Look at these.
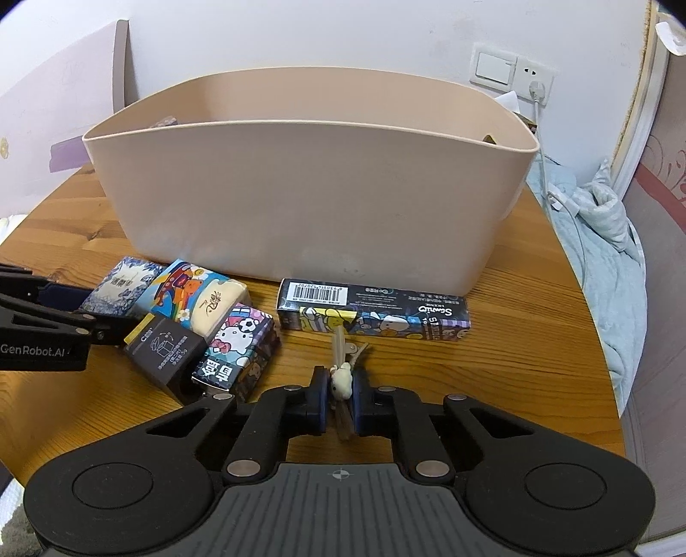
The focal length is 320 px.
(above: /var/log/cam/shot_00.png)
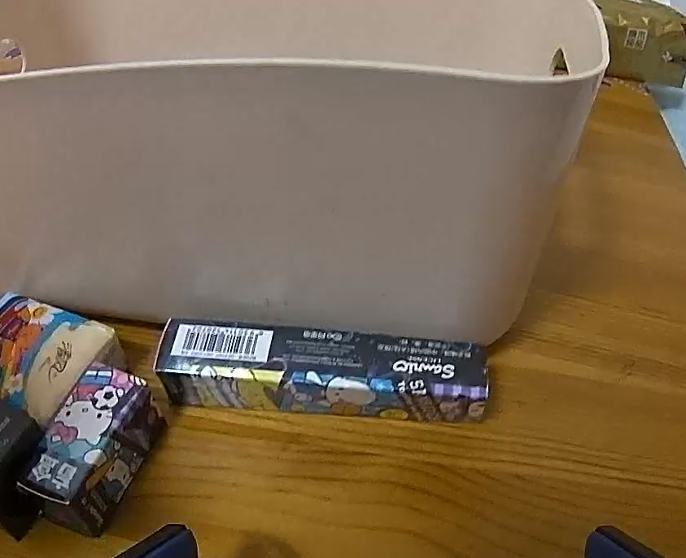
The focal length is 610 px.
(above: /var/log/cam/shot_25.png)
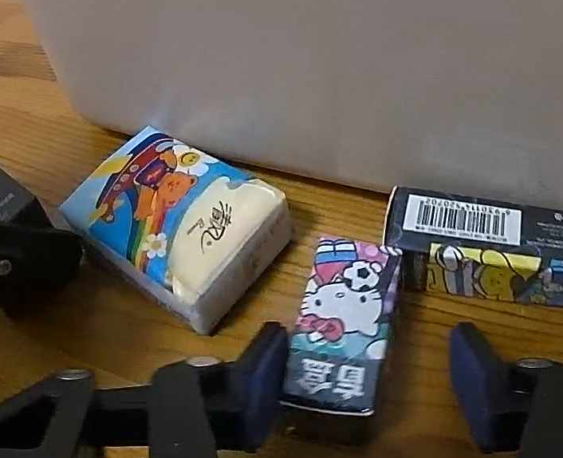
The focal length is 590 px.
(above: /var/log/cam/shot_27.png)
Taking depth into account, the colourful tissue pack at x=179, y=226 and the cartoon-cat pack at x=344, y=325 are 6.1 cm apart.
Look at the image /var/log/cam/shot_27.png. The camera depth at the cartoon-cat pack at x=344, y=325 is 15.0 cm.
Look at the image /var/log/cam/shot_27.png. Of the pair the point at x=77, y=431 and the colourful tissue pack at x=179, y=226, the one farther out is the colourful tissue pack at x=179, y=226.
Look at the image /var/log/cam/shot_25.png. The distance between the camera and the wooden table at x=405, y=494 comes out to 18.6 cm.
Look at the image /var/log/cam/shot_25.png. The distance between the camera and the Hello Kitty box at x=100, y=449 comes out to 17.3 cm.
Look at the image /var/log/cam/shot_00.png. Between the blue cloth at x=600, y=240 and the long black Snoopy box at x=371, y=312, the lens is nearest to the long black Snoopy box.
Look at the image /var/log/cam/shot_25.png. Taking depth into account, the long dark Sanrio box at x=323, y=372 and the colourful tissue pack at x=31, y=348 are 11.3 cm apart.
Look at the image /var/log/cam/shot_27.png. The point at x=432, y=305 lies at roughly 17.6 cm from the camera.
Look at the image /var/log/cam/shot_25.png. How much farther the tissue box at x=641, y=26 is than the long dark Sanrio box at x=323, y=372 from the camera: 23.8 cm.
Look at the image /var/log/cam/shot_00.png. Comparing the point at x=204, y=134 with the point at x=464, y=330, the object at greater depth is the point at x=464, y=330.
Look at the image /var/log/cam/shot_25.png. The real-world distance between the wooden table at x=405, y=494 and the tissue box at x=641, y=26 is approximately 44.1 cm.
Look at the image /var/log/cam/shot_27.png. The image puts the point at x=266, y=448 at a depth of 15.5 cm.
